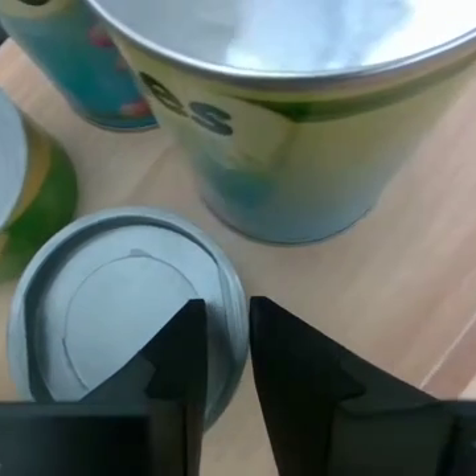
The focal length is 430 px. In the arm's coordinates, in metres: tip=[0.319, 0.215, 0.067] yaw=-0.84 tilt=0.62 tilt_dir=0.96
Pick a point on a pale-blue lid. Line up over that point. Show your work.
Pale-blue lid: pixel (127, 317)
Where the gripper would land: (226, 316)
Gap right in the picture ≈ -0.026 m
Gap up in the picture ≈ 0.001 m
Picture right, in the arm's axes = (cos(yaw), sin(yaw)) = (cos(-0.84), sin(-0.84)) = (0.667, -0.745)
Picture up, in the arm's axes = (-sin(yaw), cos(yaw)) = (0.745, 0.667)
Move = gap right × picture right + gap up × picture up = -0.026 × (0.667, -0.745) + 0.001 × (0.745, 0.667) = (-0.017, 0.020) m
New position = tip + move = (0.319, 0.215) + (-0.017, 0.020) = (0.302, 0.235) m
Distance to move = √((-0.017)² + 0.020²) = 0.026 m
Lined up already (within 0.02 m)? 0.026 ≥ 0.02, so no
